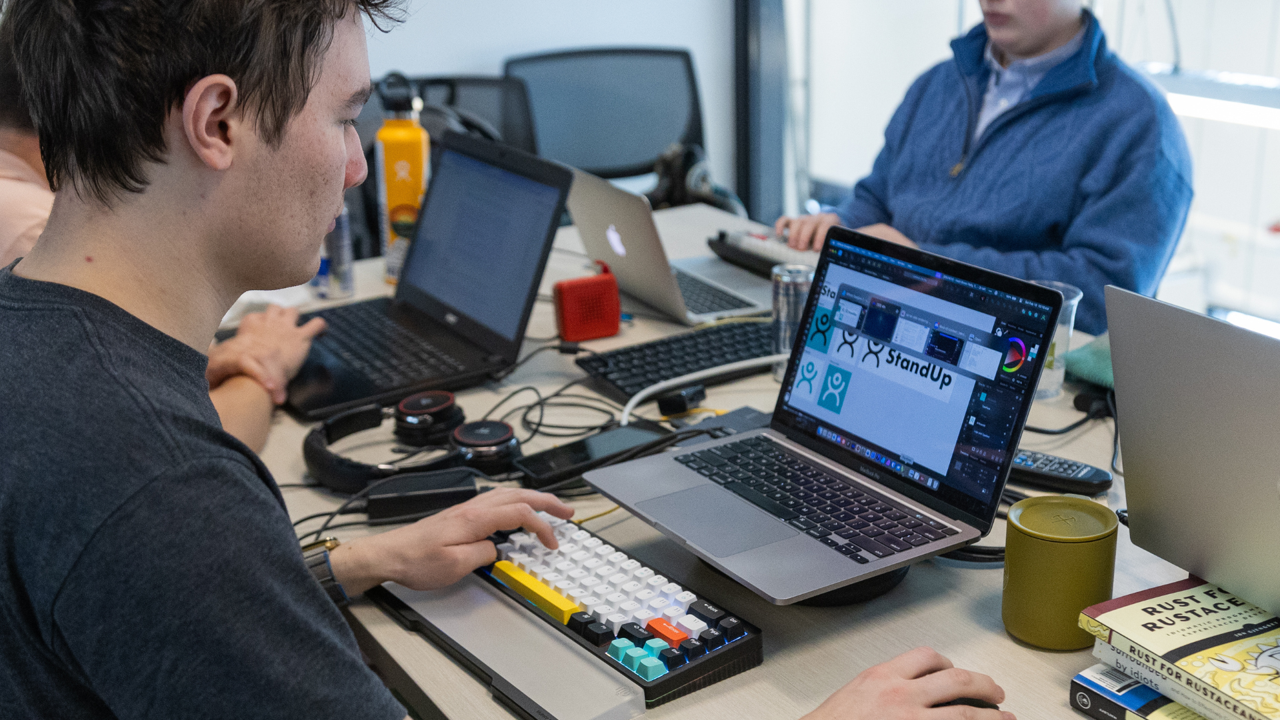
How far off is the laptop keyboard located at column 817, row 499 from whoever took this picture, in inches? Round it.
48 in
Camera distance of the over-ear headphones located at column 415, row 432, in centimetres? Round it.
145 cm
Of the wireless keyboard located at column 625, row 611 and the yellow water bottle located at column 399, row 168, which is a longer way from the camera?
The yellow water bottle
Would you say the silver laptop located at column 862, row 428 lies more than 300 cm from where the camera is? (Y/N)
N
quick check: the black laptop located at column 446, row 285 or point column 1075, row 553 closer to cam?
Point column 1075, row 553
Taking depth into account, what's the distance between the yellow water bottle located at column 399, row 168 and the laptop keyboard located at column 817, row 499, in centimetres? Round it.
94 cm
